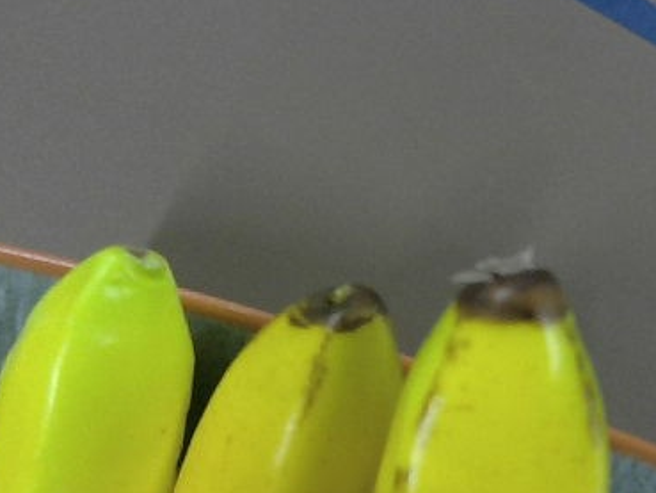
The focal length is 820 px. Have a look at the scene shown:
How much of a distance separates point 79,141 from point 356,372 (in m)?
0.13

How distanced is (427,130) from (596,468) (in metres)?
0.14

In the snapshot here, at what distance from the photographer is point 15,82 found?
24.2 centimetres

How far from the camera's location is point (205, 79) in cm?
23.6

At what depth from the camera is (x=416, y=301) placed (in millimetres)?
229

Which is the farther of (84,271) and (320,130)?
(320,130)

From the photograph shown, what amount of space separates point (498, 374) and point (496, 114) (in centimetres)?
13.3

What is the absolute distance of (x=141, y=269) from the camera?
0.16 meters

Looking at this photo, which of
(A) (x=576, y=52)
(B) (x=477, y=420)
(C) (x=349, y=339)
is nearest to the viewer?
(B) (x=477, y=420)

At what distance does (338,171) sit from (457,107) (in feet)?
0.12

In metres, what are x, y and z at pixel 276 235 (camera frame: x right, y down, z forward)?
(-0.014, -0.003, 0.233)

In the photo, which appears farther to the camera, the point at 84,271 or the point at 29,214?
the point at 29,214

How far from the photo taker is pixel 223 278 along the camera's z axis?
0.23 m

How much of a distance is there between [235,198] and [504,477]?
0.474ft

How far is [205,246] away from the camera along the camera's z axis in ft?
0.77

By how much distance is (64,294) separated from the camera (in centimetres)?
15.5

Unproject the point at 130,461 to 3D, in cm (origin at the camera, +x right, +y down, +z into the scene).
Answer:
(-3.5, 3.8, 15.1)

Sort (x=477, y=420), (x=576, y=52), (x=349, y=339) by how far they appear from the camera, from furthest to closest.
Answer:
1. (x=576, y=52)
2. (x=349, y=339)
3. (x=477, y=420)

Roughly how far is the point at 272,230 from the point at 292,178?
15mm

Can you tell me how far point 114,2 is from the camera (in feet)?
0.79

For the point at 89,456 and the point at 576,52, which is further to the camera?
the point at 576,52

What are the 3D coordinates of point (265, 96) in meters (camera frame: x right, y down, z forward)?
(-0.017, -0.042, 0.234)

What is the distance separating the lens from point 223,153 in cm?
23.5
